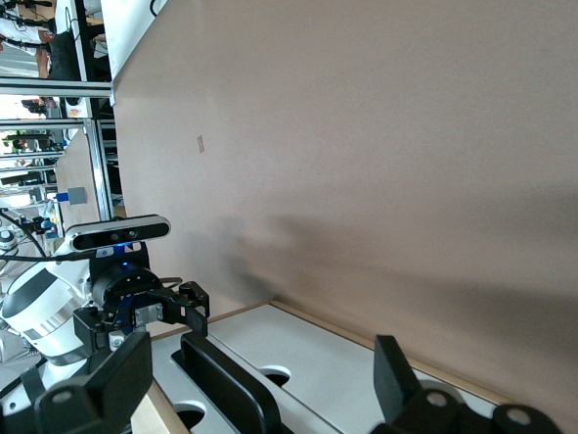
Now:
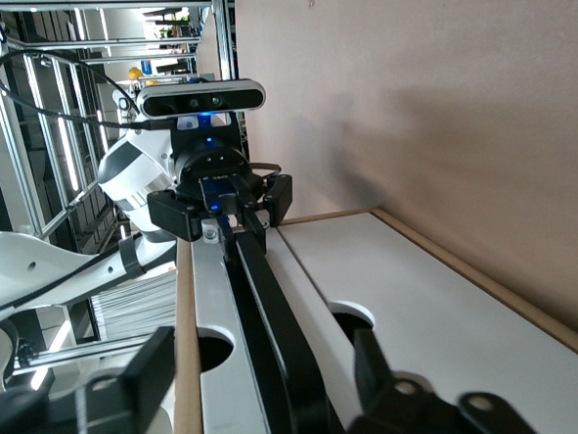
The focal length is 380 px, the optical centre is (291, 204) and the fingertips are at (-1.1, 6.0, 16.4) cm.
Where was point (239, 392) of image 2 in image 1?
[221, 433]
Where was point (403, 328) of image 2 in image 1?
[308, 373]
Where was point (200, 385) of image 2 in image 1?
out of view
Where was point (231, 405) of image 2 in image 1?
out of view
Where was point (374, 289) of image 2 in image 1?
[285, 354]
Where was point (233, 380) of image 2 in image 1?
[216, 431]
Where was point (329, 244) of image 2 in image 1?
[246, 331]
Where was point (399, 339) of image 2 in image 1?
[307, 379]
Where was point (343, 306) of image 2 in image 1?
[268, 369]
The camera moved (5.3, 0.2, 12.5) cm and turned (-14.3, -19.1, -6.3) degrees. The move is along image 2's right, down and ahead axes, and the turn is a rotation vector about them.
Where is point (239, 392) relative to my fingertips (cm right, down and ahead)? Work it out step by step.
Same point in image 1: (221, 433)
Lens distortion: small
Corrected for the turn = (221, 433) rotated by (14.3, 19.1, 6.3) degrees = (333, 315)
Disparity in x = 333 − 239 = 94 px
Pixels from centre = 333 − 291 = 42 px
Depth = (focal length × move right − pixels from centre × move ahead) ÷ disparity = (380 × 5.3 − 42 × 12.5) ÷ 94 = (2014 − 525) ÷ 94 = 1489 ÷ 94 = 15.8 cm
Right of the camera = (x − centre x) × depth ÷ focal length = (239 − 291) × 15.8 ÷ 380 = -2.2 cm
Down from the camera = (y − centre y) × depth ÷ focal length = (392 − 204) × 15.8 ÷ 380 = 7.8 cm
Offset = (right, down, depth) − fingertips = (-2.2, 7.8, 15.8) − (-1.1, 6.0, 16.4) = (-1.1, 1.8, -0.6) cm
Would the fingertips close on that exact spot? maybe
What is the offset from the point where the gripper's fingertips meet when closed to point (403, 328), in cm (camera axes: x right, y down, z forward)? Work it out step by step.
Same point in image 1: (308, 373)
Lens distortion: small
Corrected for the turn = (308, 373) rotated by (14.3, 19.1, 6.3) degrees = (422, 283)
Disparity in y = 283 − 328 = -45 px
Pixels from centre = 283 − 204 = 79 px
Depth = (focal length × move down − pixels from centre × move ahead) ÷ disparity = (380 × 0.2 − 79 × 12.5) ÷ (-45) = (76 − 987.5) ÷ (-45) = -911.5 ÷ (-45) = 20.3 cm
Right of the camera = (x − centre x) × depth ÷ focal length = (403 − 291) × 20.3 ÷ 380 = 6.0 cm
Down from the camera = (y − centre y) × depth ÷ focal length = (328 − 204) × 20.3 ÷ 380 = 6.6 cm
Offset = (right, down, depth) − fingertips = (6.0, 6.6, 20.3) − (-1.1, 6.0, 16.4) = (7.1, 0.6, 3.9) cm
Would the fingertips close on that exact spot? no
